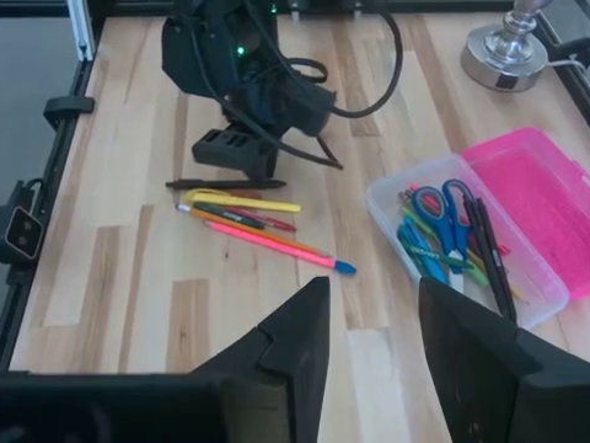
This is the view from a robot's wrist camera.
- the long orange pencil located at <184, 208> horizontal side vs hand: left
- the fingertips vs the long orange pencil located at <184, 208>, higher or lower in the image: lower
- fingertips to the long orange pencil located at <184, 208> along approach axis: 35 cm
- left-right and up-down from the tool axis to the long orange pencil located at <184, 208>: left 19 cm, down 9 cm
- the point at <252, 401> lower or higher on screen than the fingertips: lower
